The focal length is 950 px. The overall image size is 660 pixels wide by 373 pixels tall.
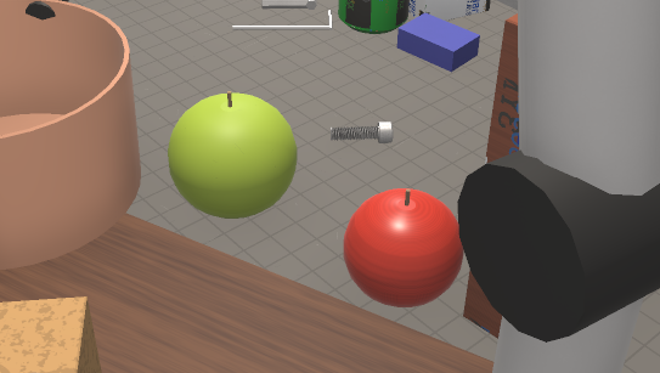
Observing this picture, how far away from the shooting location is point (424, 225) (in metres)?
0.513

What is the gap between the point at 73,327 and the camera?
0.406 metres

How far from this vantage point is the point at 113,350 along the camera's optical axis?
1.707 feet

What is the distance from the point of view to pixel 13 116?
2.259 feet

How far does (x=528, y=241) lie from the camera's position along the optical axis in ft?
0.939

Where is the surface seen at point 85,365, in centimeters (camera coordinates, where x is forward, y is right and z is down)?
(40.9, -10.5, 7.6)

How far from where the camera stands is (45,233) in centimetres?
56.3

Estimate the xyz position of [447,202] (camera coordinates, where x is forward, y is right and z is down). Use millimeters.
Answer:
(625, 78, 10)

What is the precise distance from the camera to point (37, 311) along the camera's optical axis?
0.413 m

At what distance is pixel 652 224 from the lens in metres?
0.280

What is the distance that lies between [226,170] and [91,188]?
3.25 inches

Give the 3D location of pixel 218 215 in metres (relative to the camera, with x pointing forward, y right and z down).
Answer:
(0.587, -0.069, 0.018)

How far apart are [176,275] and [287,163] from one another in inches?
3.72

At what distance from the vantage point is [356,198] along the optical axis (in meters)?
0.627
